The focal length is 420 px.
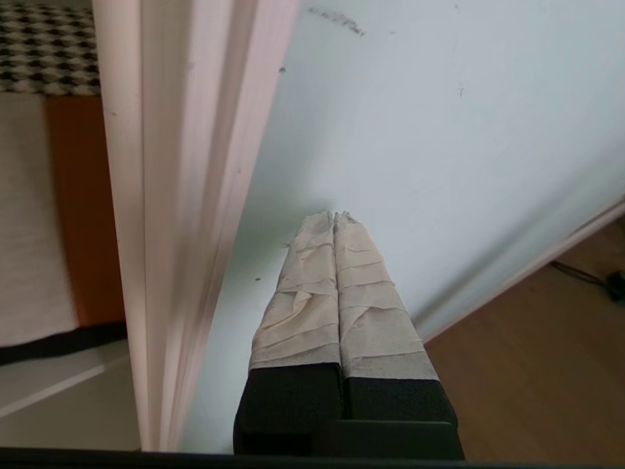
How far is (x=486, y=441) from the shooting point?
1026 millimetres

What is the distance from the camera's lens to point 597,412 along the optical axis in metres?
1.148

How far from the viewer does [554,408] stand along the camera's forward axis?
1141 mm

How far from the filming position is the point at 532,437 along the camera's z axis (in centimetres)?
108.8

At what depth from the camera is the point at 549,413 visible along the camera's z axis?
1139 mm

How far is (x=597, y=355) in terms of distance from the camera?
125.8cm

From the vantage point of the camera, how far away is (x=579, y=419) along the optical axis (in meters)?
1.129

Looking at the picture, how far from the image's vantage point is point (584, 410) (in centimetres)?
114.7
